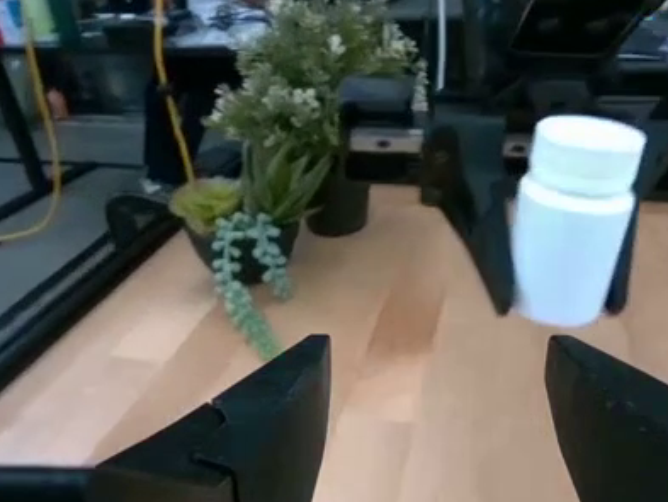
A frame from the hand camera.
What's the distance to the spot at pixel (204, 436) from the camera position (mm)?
66 millimeters
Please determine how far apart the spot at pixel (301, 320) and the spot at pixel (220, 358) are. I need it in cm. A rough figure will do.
7 centimeters
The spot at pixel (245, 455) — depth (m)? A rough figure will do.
0.06 meters
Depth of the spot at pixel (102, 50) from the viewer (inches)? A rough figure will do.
81 inches
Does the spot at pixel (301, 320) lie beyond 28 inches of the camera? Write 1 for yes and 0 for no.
0
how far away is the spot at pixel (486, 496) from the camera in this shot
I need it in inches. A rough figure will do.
12 inches
